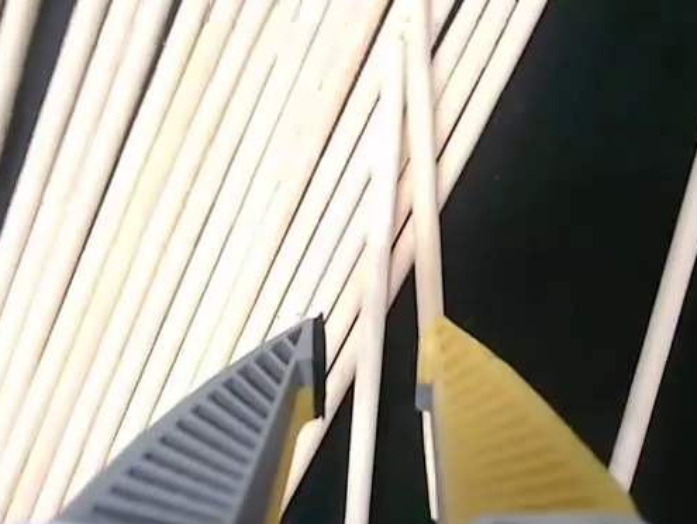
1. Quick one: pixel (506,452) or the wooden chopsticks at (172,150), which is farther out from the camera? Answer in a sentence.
The farther one is the wooden chopsticks at (172,150).
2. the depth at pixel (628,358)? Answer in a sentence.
It's roughly 14.9 centimetres from the lens.
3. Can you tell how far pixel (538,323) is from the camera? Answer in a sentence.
The camera is 14.7 centimetres from pixel (538,323).
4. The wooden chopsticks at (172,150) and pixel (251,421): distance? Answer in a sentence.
My estimate is 6.7 centimetres.
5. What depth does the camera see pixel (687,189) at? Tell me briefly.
Maybe 14.3 centimetres.
